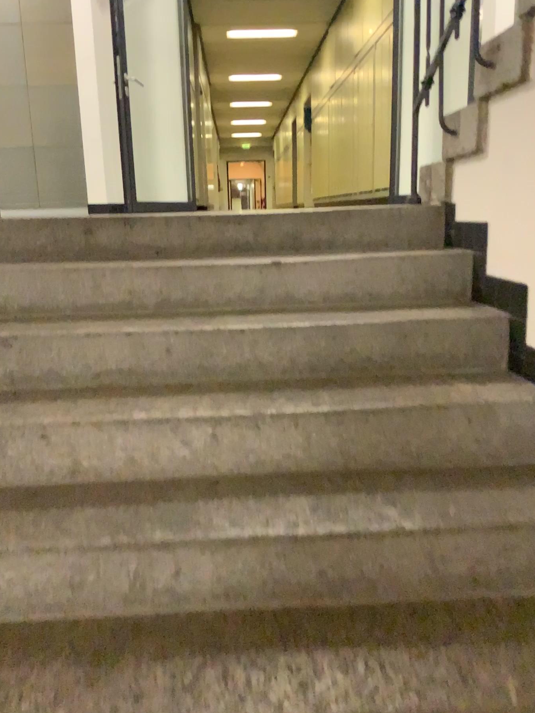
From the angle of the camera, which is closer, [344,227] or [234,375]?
[234,375]

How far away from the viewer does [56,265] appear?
2.08 m

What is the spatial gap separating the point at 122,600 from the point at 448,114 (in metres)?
1.75

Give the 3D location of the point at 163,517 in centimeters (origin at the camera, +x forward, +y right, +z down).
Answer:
(131, -22, 34)

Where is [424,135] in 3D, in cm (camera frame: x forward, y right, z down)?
(232, 58, -82)

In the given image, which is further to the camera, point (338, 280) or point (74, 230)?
point (74, 230)

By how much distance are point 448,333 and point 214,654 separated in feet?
3.58

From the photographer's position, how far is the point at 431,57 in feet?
6.96

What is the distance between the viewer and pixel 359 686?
3.62ft

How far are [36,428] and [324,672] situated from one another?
0.85 metres

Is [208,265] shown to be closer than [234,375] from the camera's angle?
No

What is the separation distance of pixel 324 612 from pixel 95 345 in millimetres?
1001

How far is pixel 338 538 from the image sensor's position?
1.28 metres

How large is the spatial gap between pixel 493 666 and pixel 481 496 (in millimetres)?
412

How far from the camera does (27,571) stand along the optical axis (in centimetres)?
128

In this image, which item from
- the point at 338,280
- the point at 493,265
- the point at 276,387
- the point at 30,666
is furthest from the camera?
the point at 338,280

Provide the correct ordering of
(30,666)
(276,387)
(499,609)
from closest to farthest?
(30,666), (499,609), (276,387)

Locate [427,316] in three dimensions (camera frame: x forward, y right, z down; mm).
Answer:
(1796, 459, -115)

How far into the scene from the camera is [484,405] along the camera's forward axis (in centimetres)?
162

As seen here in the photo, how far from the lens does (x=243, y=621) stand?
3.89 ft

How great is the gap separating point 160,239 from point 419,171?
1028 millimetres

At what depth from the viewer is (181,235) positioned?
217cm

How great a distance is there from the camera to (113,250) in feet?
7.22
